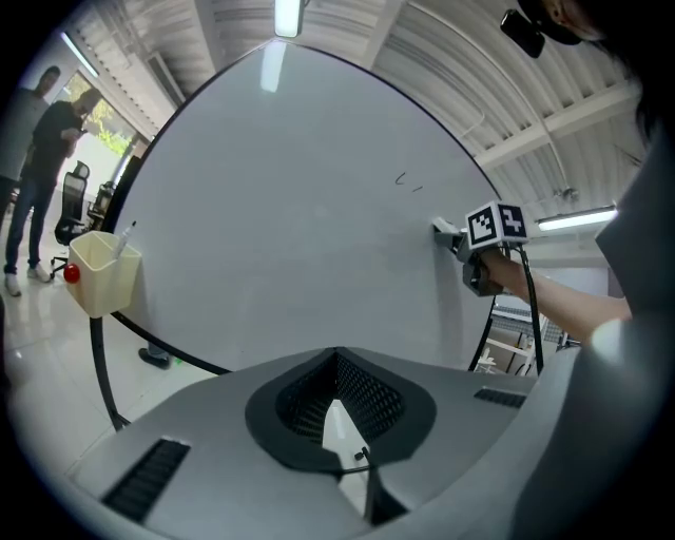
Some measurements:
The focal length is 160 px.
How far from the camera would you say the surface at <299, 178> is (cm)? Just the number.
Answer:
26.2
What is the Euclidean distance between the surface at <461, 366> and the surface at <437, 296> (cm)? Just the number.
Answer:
36.3
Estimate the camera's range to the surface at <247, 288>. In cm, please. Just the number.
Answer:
24.5
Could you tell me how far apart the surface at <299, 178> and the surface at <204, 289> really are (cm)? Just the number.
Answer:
25.6
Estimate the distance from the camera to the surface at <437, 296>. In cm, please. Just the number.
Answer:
37.3
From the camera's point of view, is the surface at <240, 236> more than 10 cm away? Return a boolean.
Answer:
True
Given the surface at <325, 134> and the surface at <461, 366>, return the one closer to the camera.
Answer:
surface at <325, 134>
